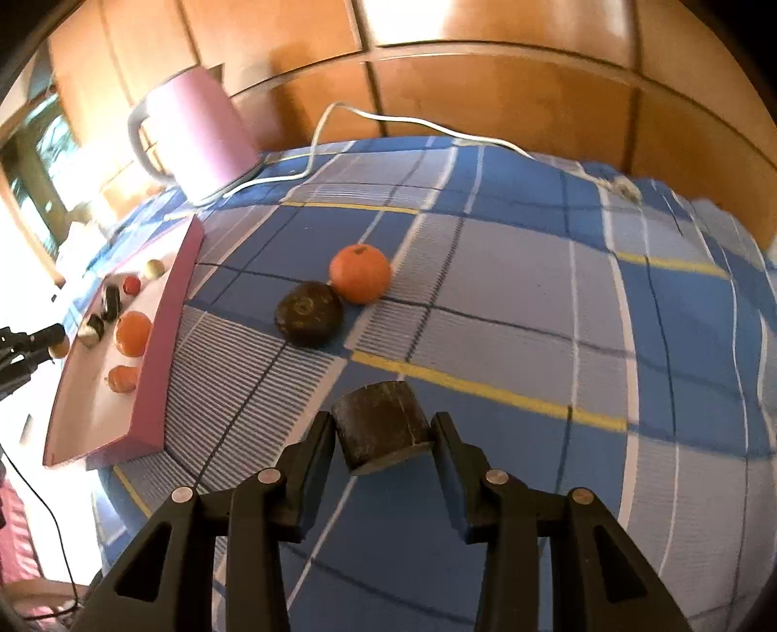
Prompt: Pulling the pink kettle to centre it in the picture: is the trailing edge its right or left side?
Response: Left

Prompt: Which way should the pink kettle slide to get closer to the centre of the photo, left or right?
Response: Right

